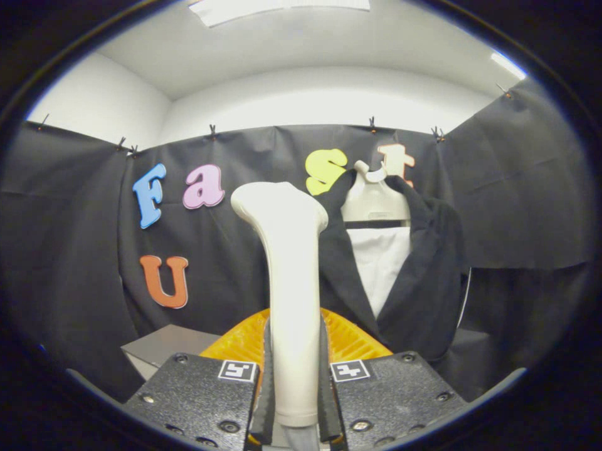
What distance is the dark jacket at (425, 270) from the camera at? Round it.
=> The dark jacket at (425, 270) sits about 0.27 metres away.
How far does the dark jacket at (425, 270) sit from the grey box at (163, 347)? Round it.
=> approx 0.74 metres
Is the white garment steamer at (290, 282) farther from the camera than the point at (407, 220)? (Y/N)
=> N.
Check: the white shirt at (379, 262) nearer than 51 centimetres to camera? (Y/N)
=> Y.
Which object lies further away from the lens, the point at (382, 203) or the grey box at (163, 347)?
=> The grey box at (163, 347), it's more distant.
